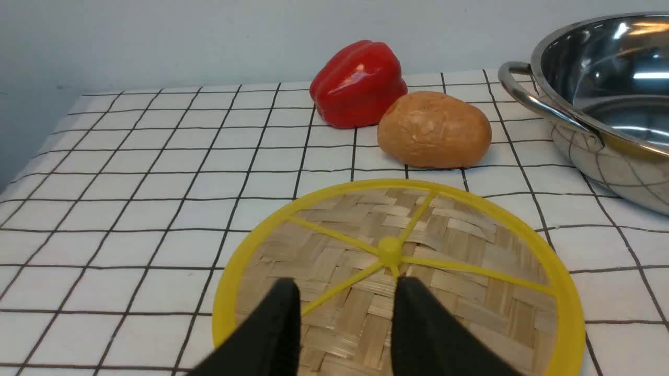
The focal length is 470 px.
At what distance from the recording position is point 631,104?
451 mm

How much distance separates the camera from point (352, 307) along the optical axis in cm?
25.9

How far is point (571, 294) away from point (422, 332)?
224mm

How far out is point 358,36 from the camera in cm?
53.4

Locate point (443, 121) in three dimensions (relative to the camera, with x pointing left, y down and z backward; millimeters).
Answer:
(-84, -57, -370)

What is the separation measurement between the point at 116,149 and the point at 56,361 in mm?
237

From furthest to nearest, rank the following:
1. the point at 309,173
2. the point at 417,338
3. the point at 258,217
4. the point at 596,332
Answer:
the point at 309,173 > the point at 258,217 > the point at 596,332 > the point at 417,338

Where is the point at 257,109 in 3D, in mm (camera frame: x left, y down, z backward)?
(85, -91, -510)

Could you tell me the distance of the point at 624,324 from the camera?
0.895 ft

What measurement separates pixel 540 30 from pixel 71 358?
532mm

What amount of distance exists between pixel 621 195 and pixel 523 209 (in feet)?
0.22

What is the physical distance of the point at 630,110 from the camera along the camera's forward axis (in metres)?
0.45

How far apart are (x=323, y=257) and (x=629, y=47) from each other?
1.217 feet

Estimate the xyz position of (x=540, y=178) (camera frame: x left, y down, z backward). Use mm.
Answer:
(-164, -13, -381)

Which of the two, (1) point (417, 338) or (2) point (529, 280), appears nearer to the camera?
(1) point (417, 338)

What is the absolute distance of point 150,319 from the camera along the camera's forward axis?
30.1 cm

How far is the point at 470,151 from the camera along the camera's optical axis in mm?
375

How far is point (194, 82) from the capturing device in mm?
571

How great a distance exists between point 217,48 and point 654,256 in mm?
468

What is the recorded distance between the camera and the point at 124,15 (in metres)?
0.53

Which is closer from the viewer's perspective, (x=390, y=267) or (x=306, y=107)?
(x=390, y=267)

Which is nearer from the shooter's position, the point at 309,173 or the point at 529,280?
the point at 529,280

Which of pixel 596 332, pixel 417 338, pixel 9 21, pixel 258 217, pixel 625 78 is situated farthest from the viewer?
pixel 9 21
